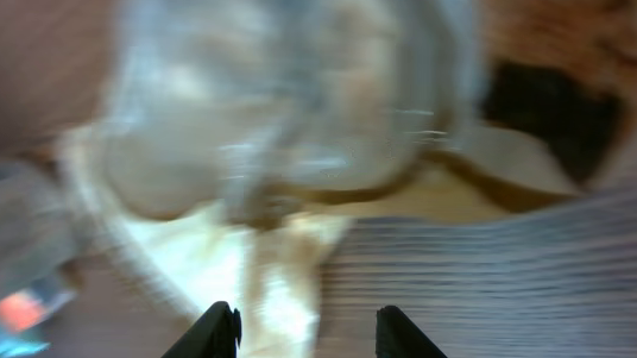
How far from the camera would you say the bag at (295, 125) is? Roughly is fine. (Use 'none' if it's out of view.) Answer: 5 inches
